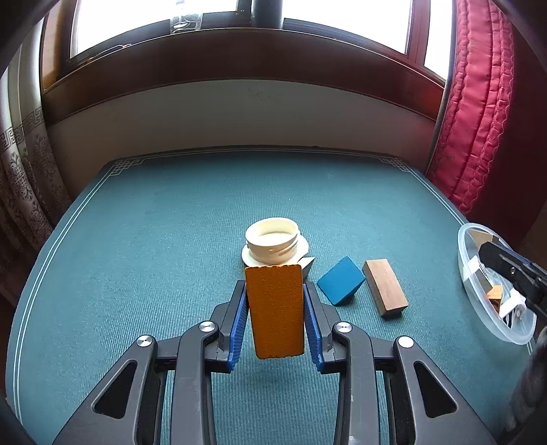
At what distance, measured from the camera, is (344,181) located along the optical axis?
34.6 centimetres

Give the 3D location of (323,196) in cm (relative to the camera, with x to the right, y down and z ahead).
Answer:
(7.4, -5.2, 30.4)

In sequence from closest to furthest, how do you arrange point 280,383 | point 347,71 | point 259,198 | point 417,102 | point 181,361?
1. point 181,361
2. point 280,383
3. point 259,198
4. point 347,71
5. point 417,102

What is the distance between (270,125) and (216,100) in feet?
0.423

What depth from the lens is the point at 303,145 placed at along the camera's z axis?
455 millimetres

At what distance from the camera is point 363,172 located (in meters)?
0.385

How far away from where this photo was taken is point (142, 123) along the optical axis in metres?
0.346

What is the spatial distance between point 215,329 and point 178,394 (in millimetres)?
35

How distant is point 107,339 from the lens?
125 millimetres

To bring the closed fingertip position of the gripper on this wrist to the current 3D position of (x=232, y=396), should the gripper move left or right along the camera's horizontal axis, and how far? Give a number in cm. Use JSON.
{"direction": "left", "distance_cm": 2.9}

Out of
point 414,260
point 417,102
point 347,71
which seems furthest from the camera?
point 417,102

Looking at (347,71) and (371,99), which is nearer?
(347,71)

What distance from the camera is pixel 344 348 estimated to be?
69 millimetres

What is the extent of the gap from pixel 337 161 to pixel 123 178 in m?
0.427

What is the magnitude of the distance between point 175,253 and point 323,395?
192mm

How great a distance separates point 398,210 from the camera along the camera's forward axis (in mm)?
296

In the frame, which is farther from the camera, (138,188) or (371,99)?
(371,99)

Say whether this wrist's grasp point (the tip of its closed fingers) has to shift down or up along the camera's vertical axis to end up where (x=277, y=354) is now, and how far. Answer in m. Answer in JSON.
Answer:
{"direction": "down", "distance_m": 0.037}

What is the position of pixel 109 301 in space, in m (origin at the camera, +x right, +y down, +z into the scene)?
(-0.162, 0.068, 0.153)

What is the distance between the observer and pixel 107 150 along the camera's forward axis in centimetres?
36.0

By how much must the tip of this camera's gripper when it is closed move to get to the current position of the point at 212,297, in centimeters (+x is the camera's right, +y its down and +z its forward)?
(-5.4, 2.3, 4.4)

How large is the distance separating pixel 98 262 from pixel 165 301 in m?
0.112

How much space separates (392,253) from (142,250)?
29.3cm

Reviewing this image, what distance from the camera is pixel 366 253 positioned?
226mm

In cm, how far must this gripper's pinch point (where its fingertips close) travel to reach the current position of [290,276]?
3.0

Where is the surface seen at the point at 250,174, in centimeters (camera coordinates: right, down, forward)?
(-3.8, -9.3, 33.6)

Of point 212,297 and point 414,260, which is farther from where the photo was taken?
point 414,260
